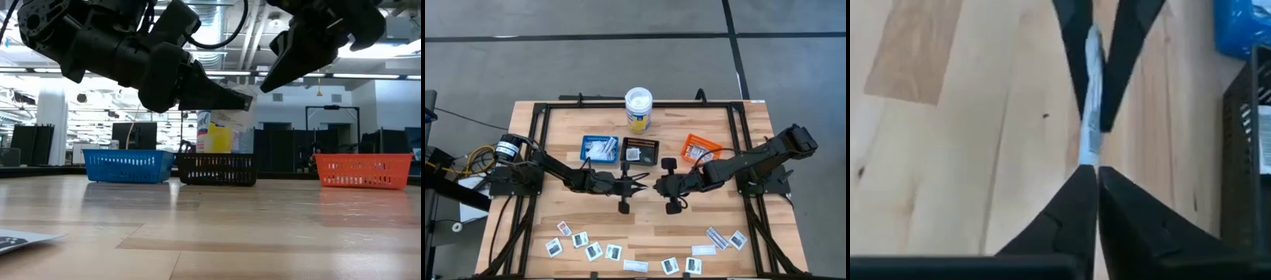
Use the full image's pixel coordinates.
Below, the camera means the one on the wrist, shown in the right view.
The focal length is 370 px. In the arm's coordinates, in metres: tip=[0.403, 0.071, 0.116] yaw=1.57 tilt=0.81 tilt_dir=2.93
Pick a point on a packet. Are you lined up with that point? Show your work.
Packet: pixel (1090, 82)
Going straight down, the gripper lands at: (1035, 232)
Offset right in the image ≈ 0.000 m
Offset up in the image ≈ 0.034 m
Image right, in the arm's axes = (cos(yaw), sin(yaw)) = (cos(1.57), sin(1.57)) = (0.001, 1.000)
Image up, in the arm's axes = (-sin(yaw), cos(yaw)) = (-1.000, 0.001)
Move = offset right · image right + offset up · image up = 0.000 · (0.001, 1.000) + 0.034 · (-1.000, 0.001) = (-0.034, 0.000) m
New position = tip + move = (0.403, 0.071) + (-0.034, 0.000) = (0.369, 0.071) m
Distance to move = √((-0.034)² + 0.000²) = 0.034 m
Lined up (within 0.02 m)? 0.034 ≥ 0.02, so no
